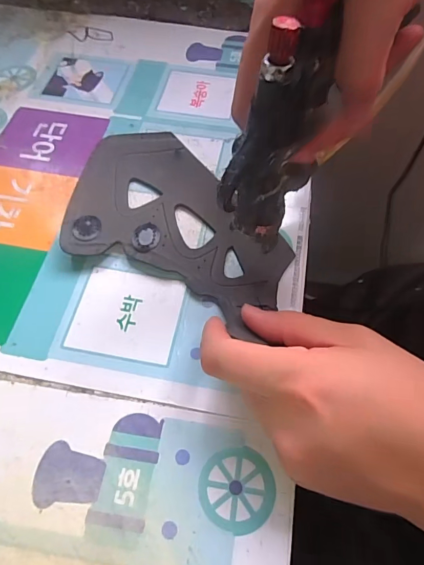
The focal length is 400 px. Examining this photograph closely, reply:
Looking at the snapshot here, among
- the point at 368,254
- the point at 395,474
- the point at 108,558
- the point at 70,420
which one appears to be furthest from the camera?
the point at 368,254

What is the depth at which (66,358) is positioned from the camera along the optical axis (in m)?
0.244

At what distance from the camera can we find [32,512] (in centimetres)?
20.3

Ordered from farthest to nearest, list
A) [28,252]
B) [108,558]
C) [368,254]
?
[368,254] → [28,252] → [108,558]

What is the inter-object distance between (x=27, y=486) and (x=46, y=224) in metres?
0.174

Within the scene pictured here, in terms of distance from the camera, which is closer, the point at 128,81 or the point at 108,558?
the point at 108,558

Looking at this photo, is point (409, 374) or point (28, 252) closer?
point (409, 374)

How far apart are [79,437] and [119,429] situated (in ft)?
0.073

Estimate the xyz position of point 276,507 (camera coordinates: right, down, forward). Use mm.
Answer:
(33, 116, 204)

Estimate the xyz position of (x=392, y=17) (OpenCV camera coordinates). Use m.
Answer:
(0.072, -0.106, 0.158)

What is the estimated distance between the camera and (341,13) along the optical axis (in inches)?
6.33

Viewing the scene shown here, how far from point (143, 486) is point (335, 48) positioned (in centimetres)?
23.1

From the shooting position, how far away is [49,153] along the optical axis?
32.9 cm

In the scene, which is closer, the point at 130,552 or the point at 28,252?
the point at 130,552

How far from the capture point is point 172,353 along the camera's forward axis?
246mm

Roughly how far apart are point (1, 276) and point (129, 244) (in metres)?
0.090

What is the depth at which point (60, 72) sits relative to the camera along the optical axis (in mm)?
384

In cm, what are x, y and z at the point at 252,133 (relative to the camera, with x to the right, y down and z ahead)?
(1.8, -6.7, 17.9)

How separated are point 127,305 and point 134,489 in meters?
0.109

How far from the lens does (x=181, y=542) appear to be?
19.6 centimetres

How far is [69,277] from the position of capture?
0.890ft

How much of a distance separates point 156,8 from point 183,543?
1.593 feet

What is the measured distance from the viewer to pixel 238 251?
0.281 meters
